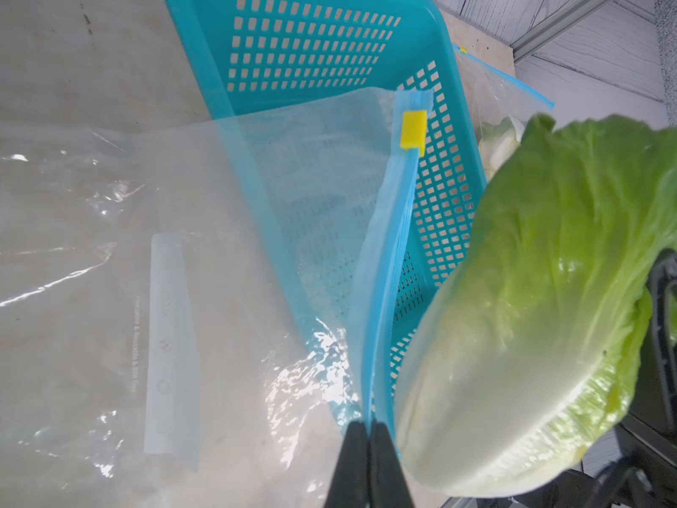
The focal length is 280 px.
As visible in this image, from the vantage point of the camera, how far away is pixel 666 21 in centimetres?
44.7

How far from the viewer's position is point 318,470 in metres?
0.284

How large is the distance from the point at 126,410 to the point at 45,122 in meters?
0.194

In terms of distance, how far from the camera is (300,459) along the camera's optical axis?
27.7 cm

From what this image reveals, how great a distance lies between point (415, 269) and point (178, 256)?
0.273 meters

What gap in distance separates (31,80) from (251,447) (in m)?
0.301

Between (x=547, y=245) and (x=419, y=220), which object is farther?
(x=419, y=220)

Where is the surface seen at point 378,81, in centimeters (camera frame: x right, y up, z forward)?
(4.7, 17.9, 32.2)

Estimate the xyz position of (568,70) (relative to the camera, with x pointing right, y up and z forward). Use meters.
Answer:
(0.463, 0.345, 0.554)

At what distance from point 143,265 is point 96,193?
55 millimetres

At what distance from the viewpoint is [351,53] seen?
280 mm

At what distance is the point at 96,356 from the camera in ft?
0.689

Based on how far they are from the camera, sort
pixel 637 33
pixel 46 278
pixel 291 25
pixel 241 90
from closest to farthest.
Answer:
pixel 46 278
pixel 291 25
pixel 241 90
pixel 637 33

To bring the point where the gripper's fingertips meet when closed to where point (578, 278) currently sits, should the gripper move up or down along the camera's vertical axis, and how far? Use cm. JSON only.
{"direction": "up", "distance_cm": 4.7}

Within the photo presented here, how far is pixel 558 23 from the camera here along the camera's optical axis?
1.717ft

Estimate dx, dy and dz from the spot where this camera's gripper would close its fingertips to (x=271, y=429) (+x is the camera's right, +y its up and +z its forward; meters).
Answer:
(-0.069, -0.101, 0.175)

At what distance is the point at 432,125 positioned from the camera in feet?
1.038

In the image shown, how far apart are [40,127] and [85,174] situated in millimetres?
33

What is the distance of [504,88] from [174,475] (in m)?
0.708

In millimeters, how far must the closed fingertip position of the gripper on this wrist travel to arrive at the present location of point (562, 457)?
98

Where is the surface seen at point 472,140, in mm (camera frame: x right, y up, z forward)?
(146, 113, 301)

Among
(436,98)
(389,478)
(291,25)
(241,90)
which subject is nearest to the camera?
(389,478)

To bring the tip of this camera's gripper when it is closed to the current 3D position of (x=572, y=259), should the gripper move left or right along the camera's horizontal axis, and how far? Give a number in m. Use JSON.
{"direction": "right", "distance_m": 0.082}

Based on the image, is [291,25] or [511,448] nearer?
[511,448]

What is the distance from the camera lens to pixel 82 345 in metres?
0.207

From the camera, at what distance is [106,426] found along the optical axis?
209 mm

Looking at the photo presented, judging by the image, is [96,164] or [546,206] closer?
[546,206]
